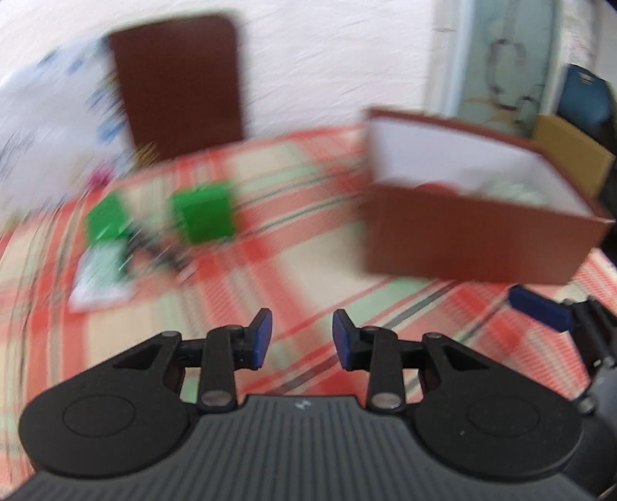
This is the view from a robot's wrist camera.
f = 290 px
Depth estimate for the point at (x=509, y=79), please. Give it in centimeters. Maybe 66.1cm.
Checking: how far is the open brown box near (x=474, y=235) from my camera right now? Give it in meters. Estimated at 0.202m.
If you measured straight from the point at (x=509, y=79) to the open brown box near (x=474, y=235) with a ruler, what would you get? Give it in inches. Approximately 36.7in.
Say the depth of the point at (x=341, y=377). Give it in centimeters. Around 18.5cm.
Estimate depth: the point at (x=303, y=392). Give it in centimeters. It's about 17.8cm away.
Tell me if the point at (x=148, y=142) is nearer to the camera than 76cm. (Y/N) Y
